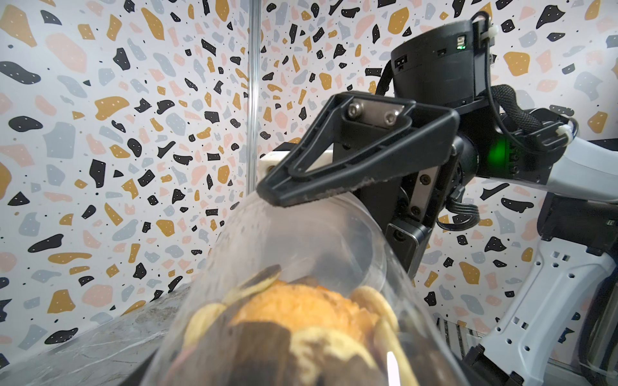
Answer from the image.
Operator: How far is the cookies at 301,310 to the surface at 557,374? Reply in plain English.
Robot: 79.5 cm
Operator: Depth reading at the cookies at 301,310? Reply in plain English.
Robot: Looks like 6.3 cm.
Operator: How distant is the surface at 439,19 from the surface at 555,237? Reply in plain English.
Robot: I'd say 55.8 cm.
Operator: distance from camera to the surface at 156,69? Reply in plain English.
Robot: Maybe 55.6 cm.
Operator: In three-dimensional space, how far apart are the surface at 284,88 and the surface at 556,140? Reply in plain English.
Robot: Best guess: 76.2 cm.
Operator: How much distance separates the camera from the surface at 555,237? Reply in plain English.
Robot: The camera is 32.0 cm from the surface at 555,237.
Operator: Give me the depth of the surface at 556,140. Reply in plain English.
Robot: Around 17.0 cm.
